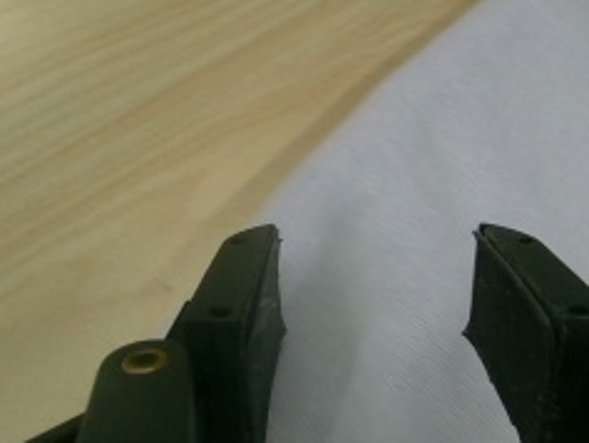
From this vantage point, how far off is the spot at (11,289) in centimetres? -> 14.0
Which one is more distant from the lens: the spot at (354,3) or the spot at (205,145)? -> spot at (354,3)
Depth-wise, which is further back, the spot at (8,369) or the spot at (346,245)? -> spot at (346,245)
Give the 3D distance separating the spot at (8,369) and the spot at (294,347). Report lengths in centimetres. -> 6.8
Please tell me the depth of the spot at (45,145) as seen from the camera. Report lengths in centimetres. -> 16.4
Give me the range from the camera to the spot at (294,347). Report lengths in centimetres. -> 13.5
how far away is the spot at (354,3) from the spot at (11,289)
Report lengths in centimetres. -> 17.0
